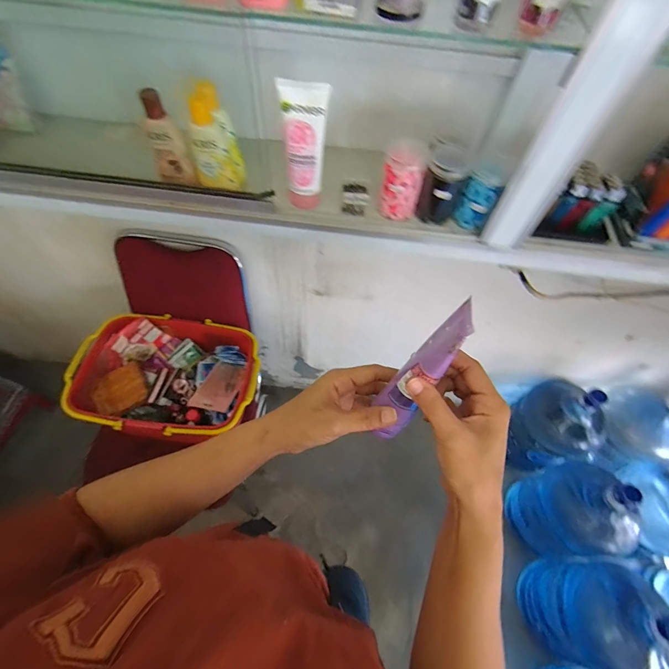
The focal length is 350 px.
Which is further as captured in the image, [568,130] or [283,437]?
[568,130]

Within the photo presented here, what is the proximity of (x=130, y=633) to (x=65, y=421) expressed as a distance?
1.580 m

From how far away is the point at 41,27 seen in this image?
471 millimetres

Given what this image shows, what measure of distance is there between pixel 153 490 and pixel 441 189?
1.547ft

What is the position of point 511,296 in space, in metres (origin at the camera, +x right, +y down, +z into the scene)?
(0.525, -0.114, 1.027)

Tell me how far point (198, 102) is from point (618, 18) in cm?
41.3

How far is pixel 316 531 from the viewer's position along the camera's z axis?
1.286 meters

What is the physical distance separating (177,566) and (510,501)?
1.455 m

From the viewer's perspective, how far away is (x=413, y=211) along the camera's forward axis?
0.491 metres

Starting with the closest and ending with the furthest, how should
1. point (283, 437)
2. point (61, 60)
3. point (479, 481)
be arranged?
1. point (479, 481)
2. point (283, 437)
3. point (61, 60)

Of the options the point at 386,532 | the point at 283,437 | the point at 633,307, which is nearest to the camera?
the point at 283,437

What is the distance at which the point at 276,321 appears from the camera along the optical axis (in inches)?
45.50

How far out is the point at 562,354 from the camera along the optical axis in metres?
1.144

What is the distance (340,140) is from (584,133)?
1.178ft

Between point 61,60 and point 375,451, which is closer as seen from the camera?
point 61,60

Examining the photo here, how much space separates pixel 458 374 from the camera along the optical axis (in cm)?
31.7

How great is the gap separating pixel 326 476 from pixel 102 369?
2.908 feet

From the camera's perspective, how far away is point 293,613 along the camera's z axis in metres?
0.252

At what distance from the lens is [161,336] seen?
0.960m

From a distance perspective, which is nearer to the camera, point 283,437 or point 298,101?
point 283,437

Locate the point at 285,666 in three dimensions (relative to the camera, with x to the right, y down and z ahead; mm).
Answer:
(-30, 204, 212)

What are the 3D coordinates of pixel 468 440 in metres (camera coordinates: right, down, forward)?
(0.104, 0.083, 0.269)

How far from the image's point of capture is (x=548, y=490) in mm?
1196
